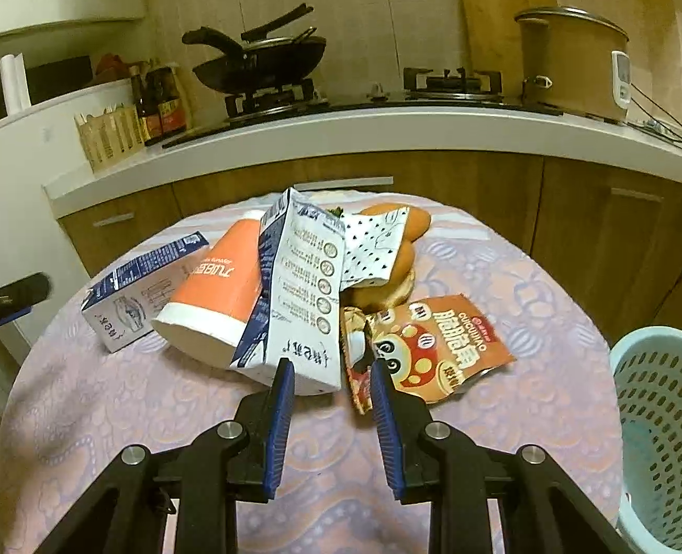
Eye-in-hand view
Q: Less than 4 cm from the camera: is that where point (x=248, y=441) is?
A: Nope
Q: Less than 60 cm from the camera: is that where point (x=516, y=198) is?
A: Yep
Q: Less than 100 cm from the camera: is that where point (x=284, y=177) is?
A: Yep
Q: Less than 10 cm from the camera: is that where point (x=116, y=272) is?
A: Nope
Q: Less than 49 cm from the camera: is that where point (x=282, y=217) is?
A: Yep
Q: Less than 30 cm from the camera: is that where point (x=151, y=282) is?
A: Yep
